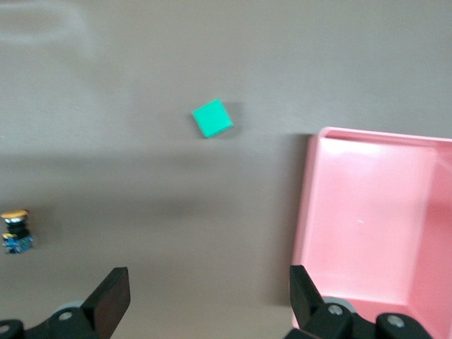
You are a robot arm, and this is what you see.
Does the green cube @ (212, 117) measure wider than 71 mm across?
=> no
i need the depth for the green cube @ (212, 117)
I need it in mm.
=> Looks like 442 mm.
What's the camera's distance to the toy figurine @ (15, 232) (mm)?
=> About 513 mm.
